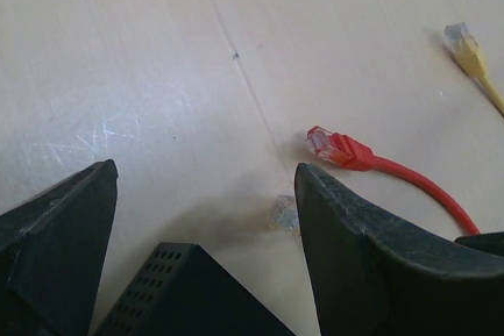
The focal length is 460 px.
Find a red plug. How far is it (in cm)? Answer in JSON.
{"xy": [336, 149], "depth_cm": 19.7}
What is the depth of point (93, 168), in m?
0.138
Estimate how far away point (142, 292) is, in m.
0.135
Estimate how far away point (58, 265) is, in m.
0.102
